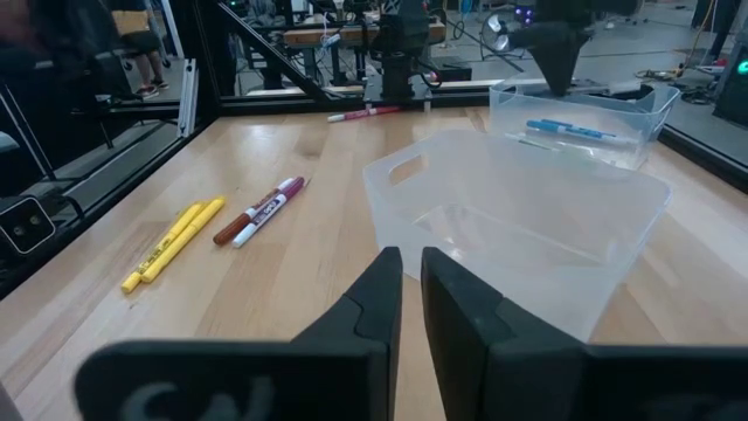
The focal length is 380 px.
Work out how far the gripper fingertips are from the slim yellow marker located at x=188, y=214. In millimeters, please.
360 mm
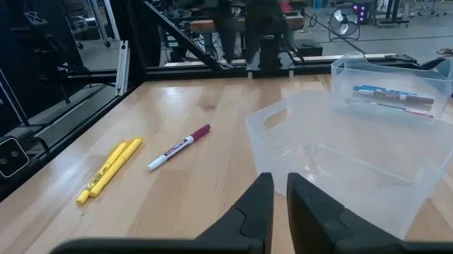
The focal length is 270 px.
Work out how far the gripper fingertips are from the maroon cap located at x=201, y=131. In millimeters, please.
362 mm
